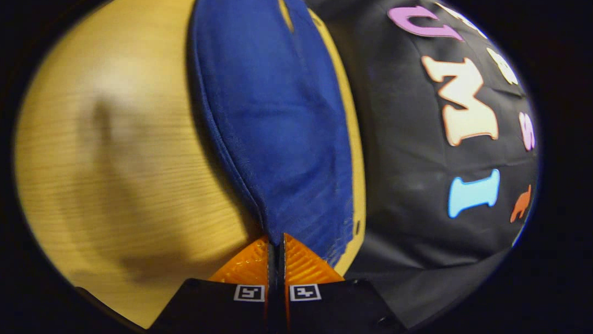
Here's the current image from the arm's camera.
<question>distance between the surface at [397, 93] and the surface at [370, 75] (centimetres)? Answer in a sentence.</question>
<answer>The direct distance between the surface at [397, 93] and the surface at [370, 75] works out to 13.7 centimetres.</answer>
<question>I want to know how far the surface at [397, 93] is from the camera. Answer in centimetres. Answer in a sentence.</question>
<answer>The depth at the surface at [397, 93] is 51.9 centimetres.</answer>
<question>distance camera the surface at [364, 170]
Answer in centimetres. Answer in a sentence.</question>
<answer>The surface at [364, 170] sits 61.9 centimetres from the camera.</answer>
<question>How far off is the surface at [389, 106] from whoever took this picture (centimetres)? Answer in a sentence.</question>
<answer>The image puts the surface at [389, 106] at a depth of 54.4 centimetres.</answer>
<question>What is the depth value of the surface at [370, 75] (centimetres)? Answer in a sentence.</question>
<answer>The depth of the surface at [370, 75] is 56.1 centimetres.</answer>
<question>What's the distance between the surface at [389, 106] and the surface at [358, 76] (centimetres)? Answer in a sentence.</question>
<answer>The estimated distance from the surface at [358, 76] to the surface at [389, 106] is 18.8 centimetres.</answer>
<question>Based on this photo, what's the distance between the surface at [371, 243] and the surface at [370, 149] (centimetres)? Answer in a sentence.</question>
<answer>The distance separating the surface at [371, 243] and the surface at [370, 149] is roughly 47.0 centimetres.</answer>
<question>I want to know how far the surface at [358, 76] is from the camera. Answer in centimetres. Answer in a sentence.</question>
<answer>The depth at the surface at [358, 76] is 59.0 centimetres.</answer>
